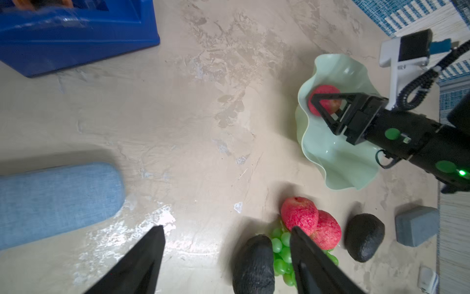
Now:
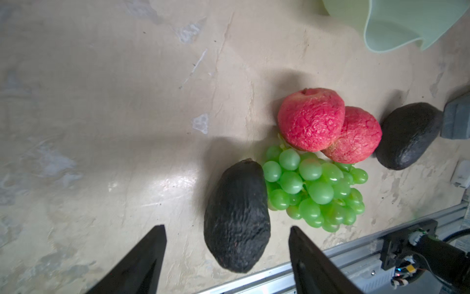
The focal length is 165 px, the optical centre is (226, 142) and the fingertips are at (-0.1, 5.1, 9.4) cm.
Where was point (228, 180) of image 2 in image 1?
[251, 246]
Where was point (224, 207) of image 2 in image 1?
[250, 263]
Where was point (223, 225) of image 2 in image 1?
[248, 274]
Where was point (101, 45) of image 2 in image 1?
[203, 162]
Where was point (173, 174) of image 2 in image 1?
[218, 236]
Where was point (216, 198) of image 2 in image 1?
[245, 256]
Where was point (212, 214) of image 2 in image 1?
[242, 266]
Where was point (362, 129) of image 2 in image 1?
[329, 227]
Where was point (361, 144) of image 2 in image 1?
[329, 237]
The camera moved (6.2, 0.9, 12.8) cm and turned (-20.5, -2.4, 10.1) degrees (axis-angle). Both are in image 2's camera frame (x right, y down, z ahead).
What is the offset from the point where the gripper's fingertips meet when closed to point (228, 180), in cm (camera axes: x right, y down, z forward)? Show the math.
Match in image 1: (251, 246)
Lens distortion: small
Corrected for the turn = (251, 246) rotated by (20.5, 2.4, -10.1) degrees = (265, 171)
Parallax in x = 265 - 228 = 37 px
Pixels from centre = 265 - 226 = 39 px
Depth = (focal length × move right - pixels from centre × move ahead) / parallax = (165 × 6.2 - 39 × 12.8) / 37 = (1023 - 499.2) / 37 = 523.8 / 37 = 14.2 cm
Right of the camera ≈ 0.2 cm
Down from the camera ≈ 3.1 cm
From the fingertips = (right, down, depth) - fingertips = (0.2, 3.1, 14.2) - (-0.1, 5.1, 9.4) = (0.3, -2.0, 4.8) cm
Between the fingers? no
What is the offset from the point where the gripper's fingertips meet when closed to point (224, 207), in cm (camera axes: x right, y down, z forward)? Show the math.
Match in image 1: (250, 263)
Lens distortion: small
Corrected for the turn = (250, 263) rotated by (20.5, 2.4, -10.1) degrees = (266, 184)
Parallax in x = 266 - 224 = 42 px
Pixels from centre = 266 - 226 = 40 px
Depth = (focal length × move right - pixels from centre × move ahead) / parallax = (165 × 6.2 - 40 × 12.8) / 42 = (1023 - 512) / 42 = 511 / 42 = 12.2 cm
Right of the camera ≈ -0.1 cm
Down from the camera ≈ 4.5 cm
From the fingertips = (right, down, depth) - fingertips = (-0.1, 4.5, 12.2) - (-0.1, 5.1, 9.4) = (0.0, -0.6, 2.8) cm
Between the fingers? no
